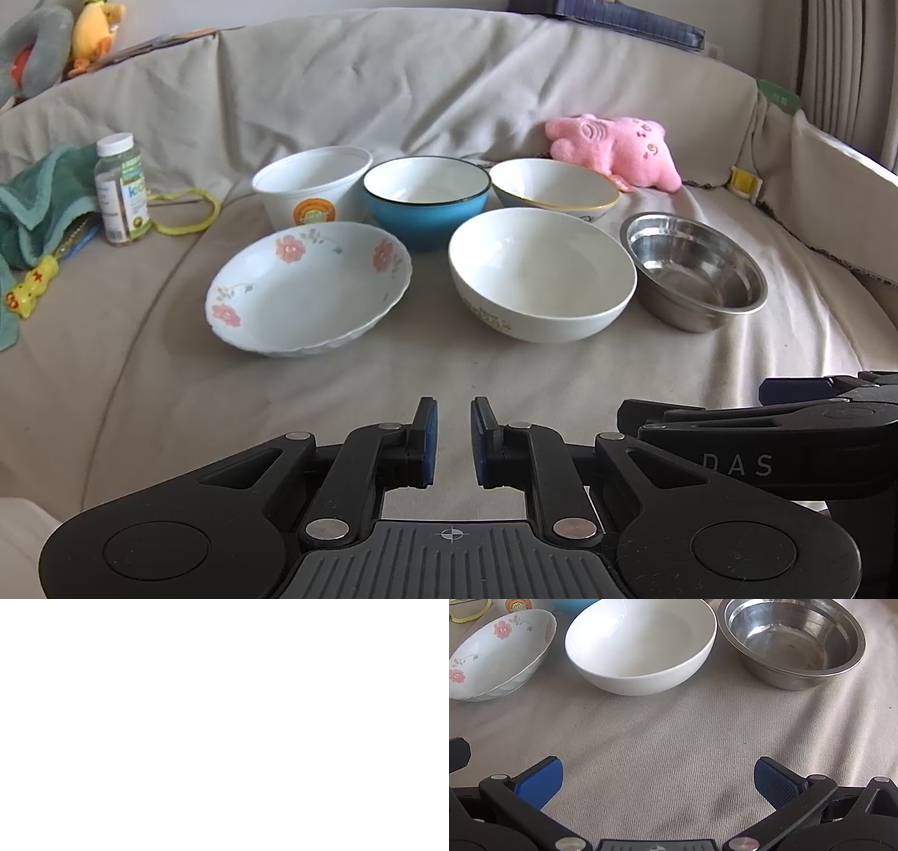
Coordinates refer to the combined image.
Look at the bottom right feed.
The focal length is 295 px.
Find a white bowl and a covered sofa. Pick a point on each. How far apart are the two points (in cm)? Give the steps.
White bowl: at (639, 640), depth: about 37.0 cm
Covered sofa: at (653, 739), depth: about 28.3 cm
Difference in the image plane: about 11.2 cm
Depth difference = 37.0 - 28.3 = 8.7 cm
Distance = sqrt(difference in the image plane^2 + depth difference^2) = sqrt(11.2^2 + 8.7^2) = 14.2 cm
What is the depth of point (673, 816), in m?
0.228
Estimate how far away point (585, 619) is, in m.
0.339
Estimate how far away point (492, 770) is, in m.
0.271
